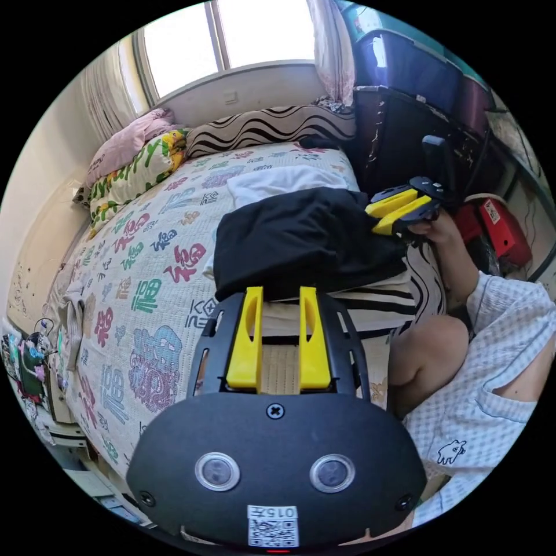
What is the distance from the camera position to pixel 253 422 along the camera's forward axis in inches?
1.64

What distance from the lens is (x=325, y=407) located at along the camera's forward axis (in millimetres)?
45

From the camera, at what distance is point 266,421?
0.138ft

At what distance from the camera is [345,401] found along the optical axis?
4.6cm

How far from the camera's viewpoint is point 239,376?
62 mm

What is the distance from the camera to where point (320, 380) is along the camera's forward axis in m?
0.06

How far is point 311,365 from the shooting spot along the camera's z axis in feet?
0.22

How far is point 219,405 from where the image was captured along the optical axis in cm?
4.6

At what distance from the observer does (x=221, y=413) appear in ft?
0.14
